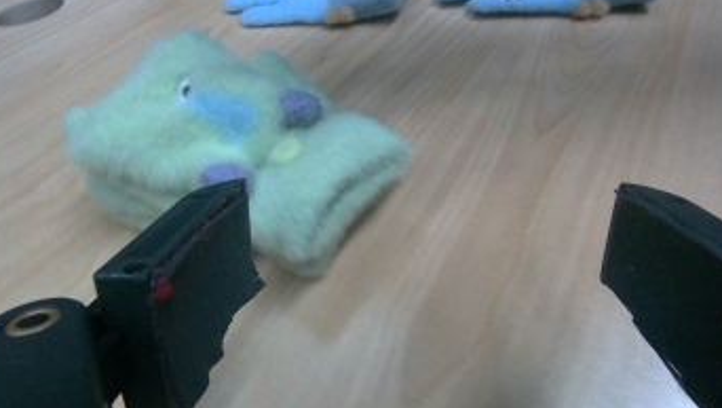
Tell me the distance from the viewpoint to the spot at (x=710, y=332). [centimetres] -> 6.6
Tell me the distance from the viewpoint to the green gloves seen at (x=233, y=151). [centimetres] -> 15.9
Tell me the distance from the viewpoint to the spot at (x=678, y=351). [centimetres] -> 7.3
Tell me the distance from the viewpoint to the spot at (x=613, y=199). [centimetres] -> 16.9
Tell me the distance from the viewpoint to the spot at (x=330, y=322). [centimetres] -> 15.1
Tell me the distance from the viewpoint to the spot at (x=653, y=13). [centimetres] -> 25.6
